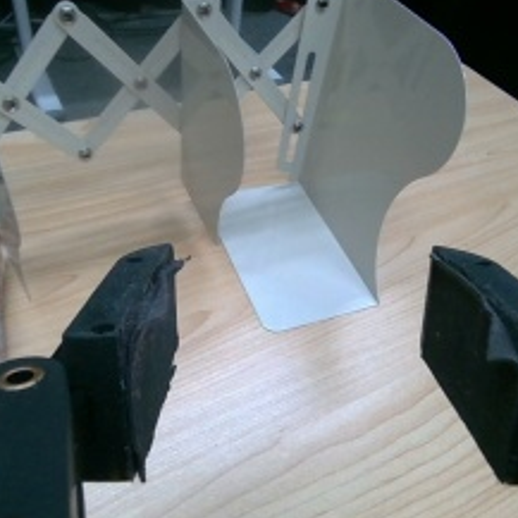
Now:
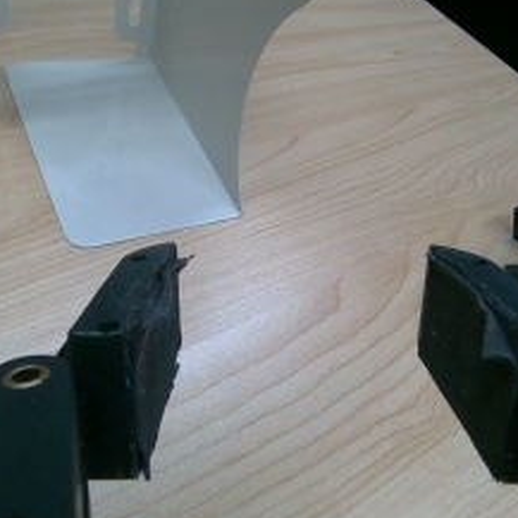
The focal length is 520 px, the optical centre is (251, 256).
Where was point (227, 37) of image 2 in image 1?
[367, 182]
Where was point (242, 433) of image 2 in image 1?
[393, 462]
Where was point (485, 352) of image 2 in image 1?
on the gripper
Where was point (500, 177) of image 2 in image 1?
out of view
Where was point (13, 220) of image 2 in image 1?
[227, 313]
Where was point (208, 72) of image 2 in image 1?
[351, 202]
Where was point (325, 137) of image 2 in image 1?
[435, 235]
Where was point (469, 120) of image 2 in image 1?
out of view
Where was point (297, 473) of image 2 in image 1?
[433, 491]
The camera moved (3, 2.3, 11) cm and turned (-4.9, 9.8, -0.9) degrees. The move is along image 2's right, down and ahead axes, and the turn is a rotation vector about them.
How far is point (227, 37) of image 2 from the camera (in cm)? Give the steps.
Same point in image 1: (367, 182)
Lens distortion: small
Without the rotation = (367, 182) rotated by (4.9, -9.8, 0.9) degrees = (279, 139)
Parallax in y = 139 − 37 = 102 px
Pixels from centre = 139 − 256 = -117 px
Depth = (focal length × move down − pixels from centre × move ahead) ÷ parallax = (520 × 2.3 − (-117) × 11) ÷ 102 = (1196 − (-1287)) ÷ 102 = 2483 ÷ 102 = 24.3 cm
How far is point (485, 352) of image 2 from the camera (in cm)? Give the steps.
Same point in image 1: it moves with the camera, so can't triangulate
Depth by eye ≈ 7.7 cm
